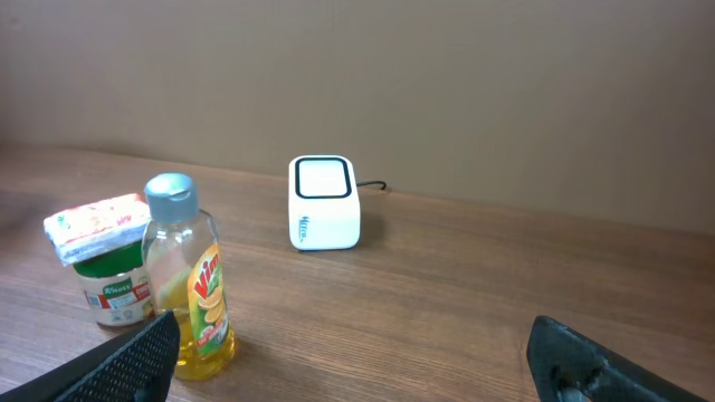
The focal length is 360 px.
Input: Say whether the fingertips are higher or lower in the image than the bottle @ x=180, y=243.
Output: lower
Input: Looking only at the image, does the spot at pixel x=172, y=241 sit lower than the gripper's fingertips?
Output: no
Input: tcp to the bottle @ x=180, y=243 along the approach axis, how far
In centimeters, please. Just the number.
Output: 13.7
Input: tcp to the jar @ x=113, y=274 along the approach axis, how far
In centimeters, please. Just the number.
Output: 17.8
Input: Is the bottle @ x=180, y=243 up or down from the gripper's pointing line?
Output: down
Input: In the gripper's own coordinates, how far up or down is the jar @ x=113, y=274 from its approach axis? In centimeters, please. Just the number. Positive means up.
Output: -11.3
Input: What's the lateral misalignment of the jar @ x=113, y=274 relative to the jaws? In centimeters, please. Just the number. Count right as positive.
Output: -20.5
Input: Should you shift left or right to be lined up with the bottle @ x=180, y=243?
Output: left
